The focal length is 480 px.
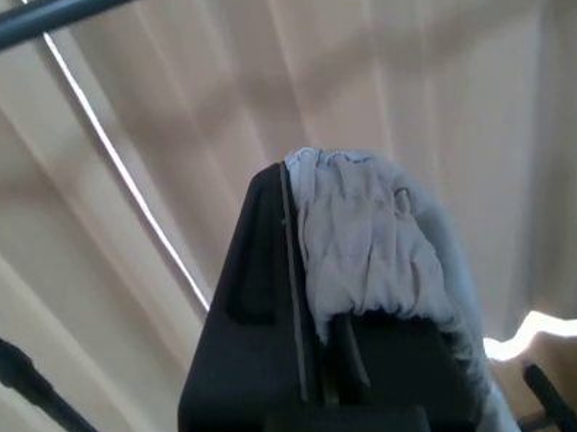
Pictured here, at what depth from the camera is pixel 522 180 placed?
0.821 meters

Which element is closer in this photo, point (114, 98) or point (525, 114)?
point (114, 98)

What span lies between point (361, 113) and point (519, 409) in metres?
0.796

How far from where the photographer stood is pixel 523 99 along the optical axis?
72.3 cm

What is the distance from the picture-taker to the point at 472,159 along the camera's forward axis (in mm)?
793

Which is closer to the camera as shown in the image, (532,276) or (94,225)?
(94,225)

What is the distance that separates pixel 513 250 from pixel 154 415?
0.799 meters

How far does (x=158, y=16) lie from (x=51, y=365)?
67.5 centimetres

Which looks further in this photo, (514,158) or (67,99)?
(514,158)

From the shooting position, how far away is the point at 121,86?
0.580m

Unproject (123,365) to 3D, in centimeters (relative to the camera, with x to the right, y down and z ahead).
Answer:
(-31.3, 28.4, 89.0)

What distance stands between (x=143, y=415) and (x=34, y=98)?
69.7 cm

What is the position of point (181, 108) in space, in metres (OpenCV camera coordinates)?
(-0.146, -0.147, 0.637)

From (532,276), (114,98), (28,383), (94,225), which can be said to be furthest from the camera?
(532,276)

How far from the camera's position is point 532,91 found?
2.332 feet

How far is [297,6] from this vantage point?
0.586m

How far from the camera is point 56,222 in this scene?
703mm

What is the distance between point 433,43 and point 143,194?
18.03 inches

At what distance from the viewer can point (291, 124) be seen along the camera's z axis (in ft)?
2.246

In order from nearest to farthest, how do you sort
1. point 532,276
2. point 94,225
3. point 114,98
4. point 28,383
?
point 28,383 < point 114,98 < point 94,225 < point 532,276

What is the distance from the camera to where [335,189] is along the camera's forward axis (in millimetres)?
101

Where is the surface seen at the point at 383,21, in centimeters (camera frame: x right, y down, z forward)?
(12.2, -25.1, 60.8)

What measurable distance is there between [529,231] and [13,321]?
938 mm
